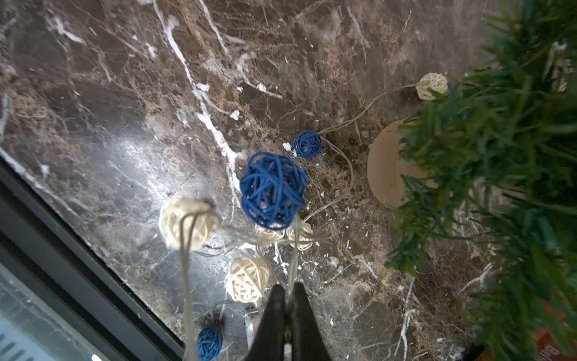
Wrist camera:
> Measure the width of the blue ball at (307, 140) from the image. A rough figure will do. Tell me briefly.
Probably around 3 cm.
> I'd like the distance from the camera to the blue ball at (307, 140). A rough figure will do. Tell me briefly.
Roughly 23 cm from the viewpoint.
